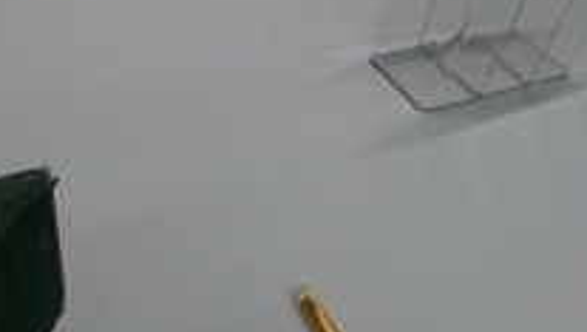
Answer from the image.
Compute the depth of pixel column 273, row 319 in camera coordinates. Use centimetres. Number only. 24.0
Estimate the camera's range to pixel column 466, row 4. Use centimetres. Number only. 30.4
I'd like to know the distance between pixel column 511, row 52 and pixel column 174, row 157. Use centimetres. Number only. 19.8
